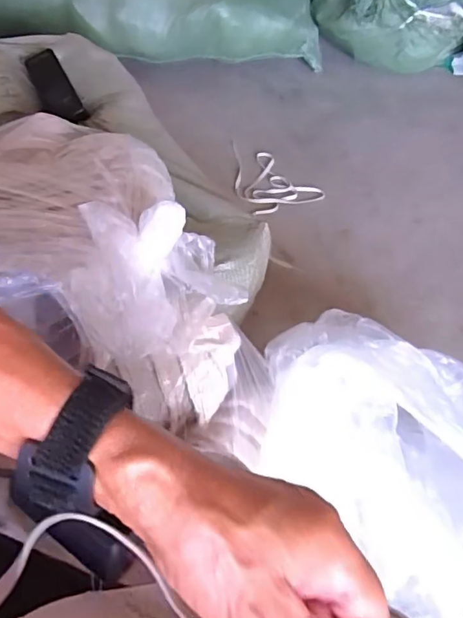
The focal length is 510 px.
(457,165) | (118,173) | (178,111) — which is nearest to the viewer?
(118,173)

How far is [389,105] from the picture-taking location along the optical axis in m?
1.194

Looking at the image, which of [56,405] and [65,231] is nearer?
[56,405]

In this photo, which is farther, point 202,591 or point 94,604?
point 94,604

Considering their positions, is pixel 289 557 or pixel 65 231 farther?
pixel 65 231

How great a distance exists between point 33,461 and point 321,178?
36.78 inches

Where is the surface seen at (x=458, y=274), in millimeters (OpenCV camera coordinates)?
(389, -74, 917)

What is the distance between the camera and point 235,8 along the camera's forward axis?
1107 millimetres

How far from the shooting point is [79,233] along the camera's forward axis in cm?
45.8

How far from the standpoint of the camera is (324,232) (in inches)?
38.61

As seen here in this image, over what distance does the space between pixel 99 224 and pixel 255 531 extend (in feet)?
0.940

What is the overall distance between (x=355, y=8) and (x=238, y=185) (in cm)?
50.2

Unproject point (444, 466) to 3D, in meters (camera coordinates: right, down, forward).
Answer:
(0.238, 0.166, 0.645)

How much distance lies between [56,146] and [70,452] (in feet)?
1.668

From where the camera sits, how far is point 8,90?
72.3 centimetres

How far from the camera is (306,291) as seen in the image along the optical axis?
878 mm

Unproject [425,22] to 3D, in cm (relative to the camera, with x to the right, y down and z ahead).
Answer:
(47.4, -70.9, 116.7)

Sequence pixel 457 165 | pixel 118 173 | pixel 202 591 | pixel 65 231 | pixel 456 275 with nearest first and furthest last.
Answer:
1. pixel 202 591
2. pixel 65 231
3. pixel 118 173
4. pixel 456 275
5. pixel 457 165

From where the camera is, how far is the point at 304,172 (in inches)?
41.54

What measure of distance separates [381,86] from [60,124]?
3.029 ft

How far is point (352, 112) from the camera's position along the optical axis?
46.91 inches

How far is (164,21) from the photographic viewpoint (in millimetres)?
1137

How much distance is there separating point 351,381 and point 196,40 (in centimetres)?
96.8
